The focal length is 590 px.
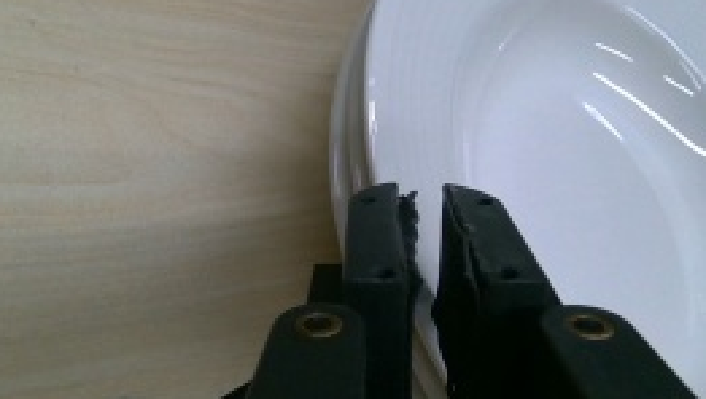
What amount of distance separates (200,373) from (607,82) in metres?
0.17

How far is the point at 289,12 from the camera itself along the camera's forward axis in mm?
197

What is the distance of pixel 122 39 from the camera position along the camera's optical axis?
0.16 m

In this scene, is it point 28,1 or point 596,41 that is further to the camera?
point 596,41

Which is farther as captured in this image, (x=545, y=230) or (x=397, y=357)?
(x=545, y=230)

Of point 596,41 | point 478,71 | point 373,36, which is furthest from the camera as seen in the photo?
point 596,41

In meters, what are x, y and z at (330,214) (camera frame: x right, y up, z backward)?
(-0.007, -0.004, -0.174)

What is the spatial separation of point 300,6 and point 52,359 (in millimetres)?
132

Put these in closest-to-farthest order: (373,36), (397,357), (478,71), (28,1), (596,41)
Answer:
1. (397,357)
2. (373,36)
3. (28,1)
4. (478,71)
5. (596,41)

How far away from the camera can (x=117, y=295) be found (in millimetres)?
138

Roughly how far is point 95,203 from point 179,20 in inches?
2.49

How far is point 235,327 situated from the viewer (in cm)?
14.8

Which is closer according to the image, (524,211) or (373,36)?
(373,36)

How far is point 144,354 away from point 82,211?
0.122 feet

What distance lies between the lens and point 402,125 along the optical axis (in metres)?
0.13

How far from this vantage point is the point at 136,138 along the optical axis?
155mm

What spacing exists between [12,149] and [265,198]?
0.06 m

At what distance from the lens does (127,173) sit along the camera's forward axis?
0.15m

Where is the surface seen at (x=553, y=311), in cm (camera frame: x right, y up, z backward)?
(2.6, -1.4, -7.4)

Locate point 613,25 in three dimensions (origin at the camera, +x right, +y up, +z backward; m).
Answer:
(0.093, 0.062, -0.207)

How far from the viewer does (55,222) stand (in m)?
0.14

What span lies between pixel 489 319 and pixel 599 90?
0.17m

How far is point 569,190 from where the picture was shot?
20.0 cm
